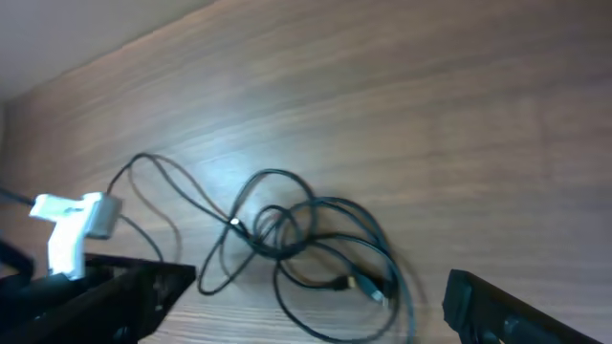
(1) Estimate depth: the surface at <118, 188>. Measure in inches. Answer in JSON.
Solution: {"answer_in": 23.2}
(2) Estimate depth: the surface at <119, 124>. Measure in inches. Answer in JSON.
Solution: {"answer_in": 23.9}
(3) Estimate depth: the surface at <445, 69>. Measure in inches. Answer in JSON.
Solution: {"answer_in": 14.6}
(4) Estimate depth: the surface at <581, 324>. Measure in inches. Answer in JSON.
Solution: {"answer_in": 11.7}
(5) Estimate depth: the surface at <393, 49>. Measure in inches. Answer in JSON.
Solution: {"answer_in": 15.7}
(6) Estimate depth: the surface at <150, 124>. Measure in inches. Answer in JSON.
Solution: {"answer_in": 22.4}
